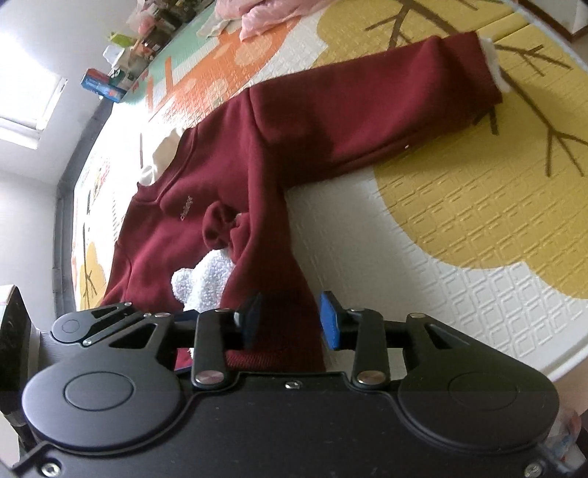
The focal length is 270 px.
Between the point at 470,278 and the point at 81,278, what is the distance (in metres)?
0.845

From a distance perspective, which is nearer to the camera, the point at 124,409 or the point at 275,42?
the point at 124,409

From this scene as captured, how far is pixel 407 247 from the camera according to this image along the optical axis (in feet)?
0.634

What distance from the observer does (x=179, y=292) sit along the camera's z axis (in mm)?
295

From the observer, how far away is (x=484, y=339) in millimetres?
151

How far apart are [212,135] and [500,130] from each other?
0.283 m

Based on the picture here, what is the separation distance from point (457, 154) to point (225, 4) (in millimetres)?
407

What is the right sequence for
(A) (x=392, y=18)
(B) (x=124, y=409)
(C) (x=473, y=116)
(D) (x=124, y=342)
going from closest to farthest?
(B) (x=124, y=409) → (D) (x=124, y=342) → (C) (x=473, y=116) → (A) (x=392, y=18)

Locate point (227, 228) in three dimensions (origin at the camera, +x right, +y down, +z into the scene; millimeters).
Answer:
(-63, -7, 257)

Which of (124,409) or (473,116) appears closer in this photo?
(124,409)

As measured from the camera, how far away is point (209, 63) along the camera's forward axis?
1.242 ft

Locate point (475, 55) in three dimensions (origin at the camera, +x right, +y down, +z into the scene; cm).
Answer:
(13.1, -13.1, 13.4)

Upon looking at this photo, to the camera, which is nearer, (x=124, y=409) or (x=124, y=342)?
(x=124, y=409)

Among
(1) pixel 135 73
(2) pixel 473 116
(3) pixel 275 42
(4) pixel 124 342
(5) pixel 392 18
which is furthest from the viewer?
(1) pixel 135 73

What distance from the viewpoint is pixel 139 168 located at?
425 millimetres

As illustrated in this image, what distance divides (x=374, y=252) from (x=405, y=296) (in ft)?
0.138

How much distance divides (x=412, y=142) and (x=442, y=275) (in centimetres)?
10.0

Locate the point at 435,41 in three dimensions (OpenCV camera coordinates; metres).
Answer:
(0.108, -0.149, 0.151)

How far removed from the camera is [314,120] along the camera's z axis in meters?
0.223

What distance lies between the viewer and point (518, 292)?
14.4 centimetres

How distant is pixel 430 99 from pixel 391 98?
3.8 cm

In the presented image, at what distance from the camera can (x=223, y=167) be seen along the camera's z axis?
27.0 cm

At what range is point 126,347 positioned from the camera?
0.066m
